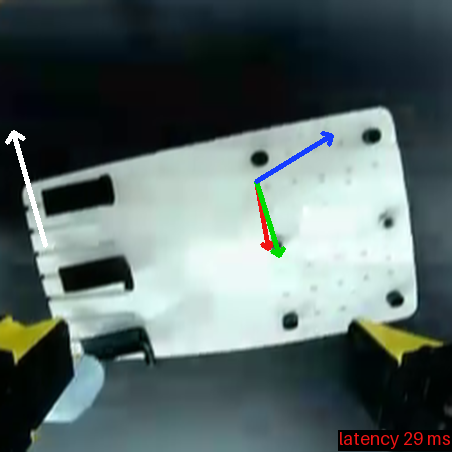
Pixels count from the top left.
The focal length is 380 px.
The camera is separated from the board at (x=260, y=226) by 10.5 in.
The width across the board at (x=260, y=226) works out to 6.2 in.
